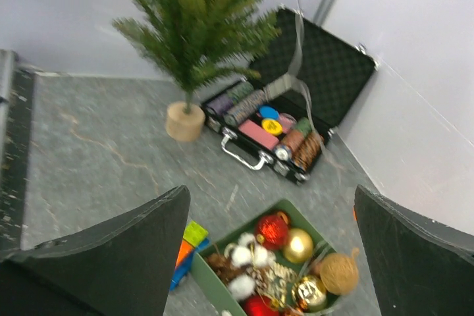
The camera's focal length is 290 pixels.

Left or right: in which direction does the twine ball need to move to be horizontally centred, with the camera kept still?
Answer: Left
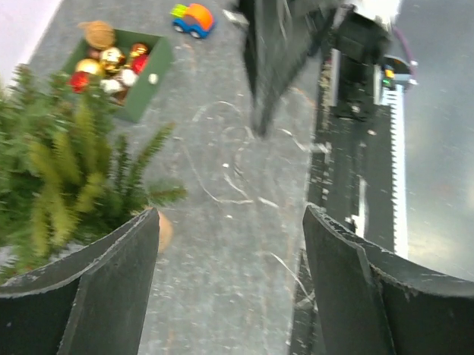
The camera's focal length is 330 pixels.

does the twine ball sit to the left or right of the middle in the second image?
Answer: Left
